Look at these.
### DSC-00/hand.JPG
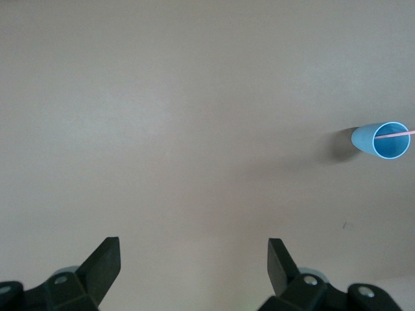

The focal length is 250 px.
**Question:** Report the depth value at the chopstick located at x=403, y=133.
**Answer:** 529 millimeters

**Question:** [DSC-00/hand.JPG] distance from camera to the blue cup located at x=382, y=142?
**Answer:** 593 millimeters

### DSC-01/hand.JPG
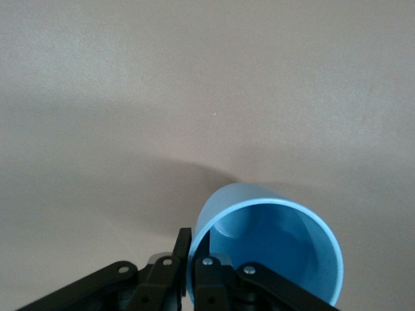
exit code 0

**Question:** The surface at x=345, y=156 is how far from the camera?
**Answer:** 229 millimeters

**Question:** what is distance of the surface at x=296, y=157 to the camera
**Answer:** 231 millimeters

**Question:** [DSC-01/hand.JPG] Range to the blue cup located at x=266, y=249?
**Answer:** 207 millimeters

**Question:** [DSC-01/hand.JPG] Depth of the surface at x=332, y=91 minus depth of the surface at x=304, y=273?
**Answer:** 56 millimeters

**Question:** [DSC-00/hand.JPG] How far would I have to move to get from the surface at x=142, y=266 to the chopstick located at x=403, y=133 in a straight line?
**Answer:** 700 millimeters

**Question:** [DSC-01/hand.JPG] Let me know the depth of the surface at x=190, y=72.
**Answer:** 220 millimeters

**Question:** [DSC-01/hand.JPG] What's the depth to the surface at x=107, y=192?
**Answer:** 242 millimeters

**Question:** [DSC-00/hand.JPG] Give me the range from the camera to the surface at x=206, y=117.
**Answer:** 615 millimeters

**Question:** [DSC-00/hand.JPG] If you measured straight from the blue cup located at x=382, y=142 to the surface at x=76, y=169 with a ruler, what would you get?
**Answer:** 753 millimeters

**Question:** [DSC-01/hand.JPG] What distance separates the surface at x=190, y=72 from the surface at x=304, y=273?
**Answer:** 179 millimeters

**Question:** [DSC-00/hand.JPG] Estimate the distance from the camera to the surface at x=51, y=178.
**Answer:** 638 millimeters

